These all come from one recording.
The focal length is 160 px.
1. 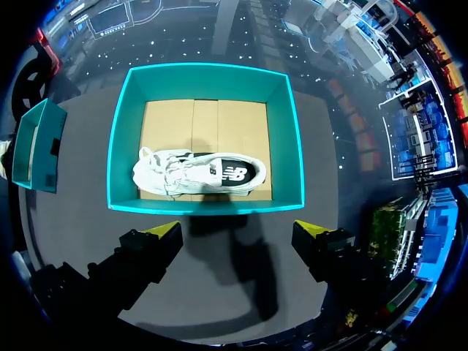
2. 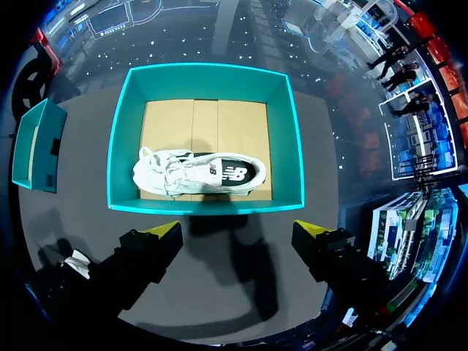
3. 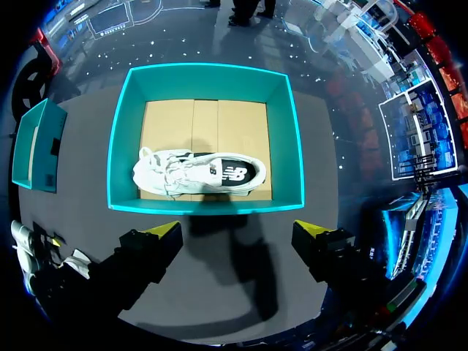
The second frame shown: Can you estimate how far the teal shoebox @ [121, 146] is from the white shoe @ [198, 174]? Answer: 6.9 in
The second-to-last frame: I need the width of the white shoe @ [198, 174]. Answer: 2.9 in
